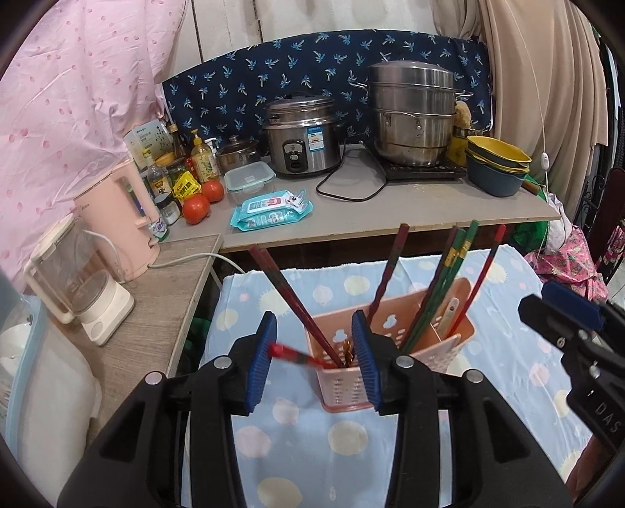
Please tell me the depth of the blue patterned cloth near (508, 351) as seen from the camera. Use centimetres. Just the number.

26.8

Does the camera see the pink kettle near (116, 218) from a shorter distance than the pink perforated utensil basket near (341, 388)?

No

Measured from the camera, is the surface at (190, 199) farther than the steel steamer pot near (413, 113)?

Yes

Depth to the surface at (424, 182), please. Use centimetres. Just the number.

66.4

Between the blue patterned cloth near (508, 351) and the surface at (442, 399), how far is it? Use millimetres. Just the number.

359

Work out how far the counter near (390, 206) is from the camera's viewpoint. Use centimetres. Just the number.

57.4

